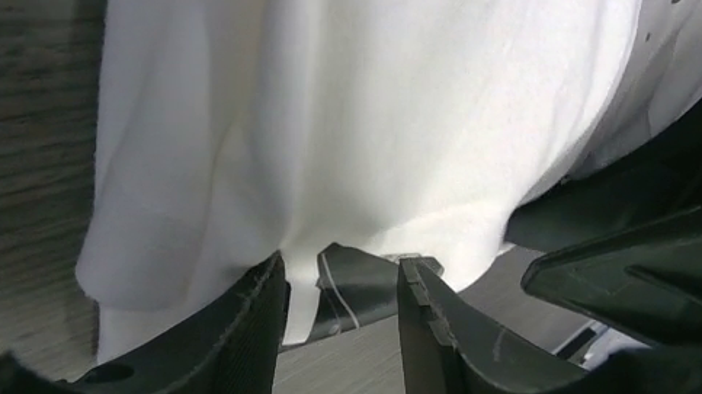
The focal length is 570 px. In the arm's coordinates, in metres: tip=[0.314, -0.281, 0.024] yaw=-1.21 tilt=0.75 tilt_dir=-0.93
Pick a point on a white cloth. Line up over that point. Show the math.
White cloth: at (369, 39)
Going straight down, the gripper lands at: (322, 249)
Gap right in the picture ≈ 0.014 m
Gap up in the picture ≈ 0.057 m
Picture right, in the arm's axes = (cos(yaw), sin(yaw)) = (cos(-1.21), sin(-1.21)) = (0.353, -0.936)
Picture up, in the arm's axes = (-sin(yaw), cos(yaw)) = (0.936, 0.353)
Move = gap right * picture right + gap up * picture up = 0.014 * (0.353, -0.936) + 0.057 * (0.936, 0.353) = (0.058, 0.007) m
Goal = tip + move = (0.314, -0.281) + (0.058, 0.007) = (0.372, -0.274) m
Distance to move = sqrt(0.058^2 + 0.007^2) = 0.058 m
Lined up to begin with (within 0.02 m)? 0.058 >= 0.02, so no
